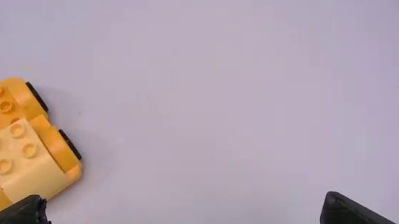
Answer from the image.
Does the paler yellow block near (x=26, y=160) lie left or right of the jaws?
Left.
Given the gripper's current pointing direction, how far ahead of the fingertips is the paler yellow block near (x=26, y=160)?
0.070 metres.
